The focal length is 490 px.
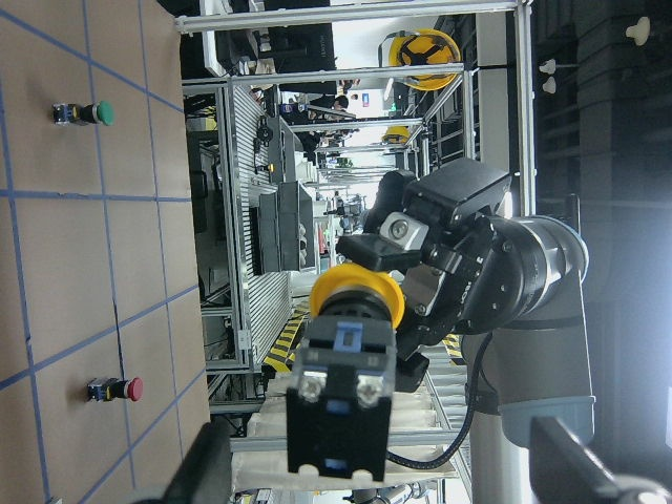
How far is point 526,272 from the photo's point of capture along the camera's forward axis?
1.016 ft

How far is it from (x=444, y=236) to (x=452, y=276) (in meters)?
0.025

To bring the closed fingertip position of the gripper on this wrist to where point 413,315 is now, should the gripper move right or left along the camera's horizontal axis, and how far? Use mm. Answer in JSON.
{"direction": "right", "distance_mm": 33}

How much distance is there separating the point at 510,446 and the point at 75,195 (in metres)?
0.693

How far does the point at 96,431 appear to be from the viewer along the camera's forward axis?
78.3cm

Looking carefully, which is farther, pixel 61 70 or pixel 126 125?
pixel 126 125

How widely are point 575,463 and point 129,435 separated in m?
0.932

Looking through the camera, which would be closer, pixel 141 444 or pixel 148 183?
pixel 141 444

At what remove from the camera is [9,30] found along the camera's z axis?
2.011ft

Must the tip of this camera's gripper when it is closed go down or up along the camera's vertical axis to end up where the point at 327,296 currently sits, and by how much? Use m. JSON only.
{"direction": "up", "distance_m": 0.034}

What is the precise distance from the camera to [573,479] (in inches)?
4.63

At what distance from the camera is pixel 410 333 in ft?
0.986

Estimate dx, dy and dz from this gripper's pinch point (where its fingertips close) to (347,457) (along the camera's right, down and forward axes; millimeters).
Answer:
(-9, 31, 51)

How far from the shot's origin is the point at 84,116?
0.726 m

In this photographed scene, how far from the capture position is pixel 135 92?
0.954 metres

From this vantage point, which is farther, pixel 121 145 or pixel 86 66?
pixel 121 145

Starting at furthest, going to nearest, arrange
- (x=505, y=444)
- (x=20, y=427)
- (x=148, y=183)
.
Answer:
(x=148, y=183) → (x=20, y=427) → (x=505, y=444)

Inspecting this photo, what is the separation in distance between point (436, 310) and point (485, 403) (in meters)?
0.209

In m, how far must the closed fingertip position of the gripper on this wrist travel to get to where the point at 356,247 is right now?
0.124

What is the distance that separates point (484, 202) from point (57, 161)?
658 mm

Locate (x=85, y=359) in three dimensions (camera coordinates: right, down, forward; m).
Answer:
(-0.399, 0.170, 0.758)

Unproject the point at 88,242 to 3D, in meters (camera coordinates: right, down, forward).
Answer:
(-0.404, -0.015, 0.779)

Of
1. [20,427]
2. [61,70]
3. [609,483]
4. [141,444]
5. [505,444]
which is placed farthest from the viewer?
[141,444]

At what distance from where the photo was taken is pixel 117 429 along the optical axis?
84.7 centimetres

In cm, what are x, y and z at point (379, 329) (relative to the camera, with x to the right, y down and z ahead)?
(1.9, 3.8, 23.6)

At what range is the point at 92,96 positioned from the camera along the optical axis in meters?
0.800
